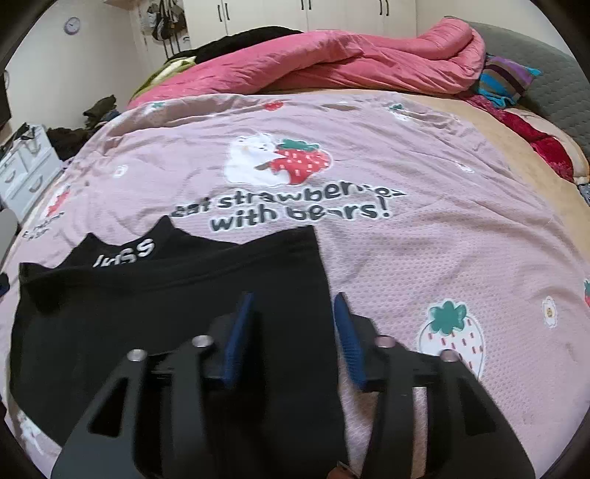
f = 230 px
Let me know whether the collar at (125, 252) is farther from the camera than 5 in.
Yes.
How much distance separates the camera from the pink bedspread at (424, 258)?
6.6 in.
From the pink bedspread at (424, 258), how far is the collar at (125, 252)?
11.4 in.
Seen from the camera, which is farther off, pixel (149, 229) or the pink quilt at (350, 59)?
The pink quilt at (350, 59).
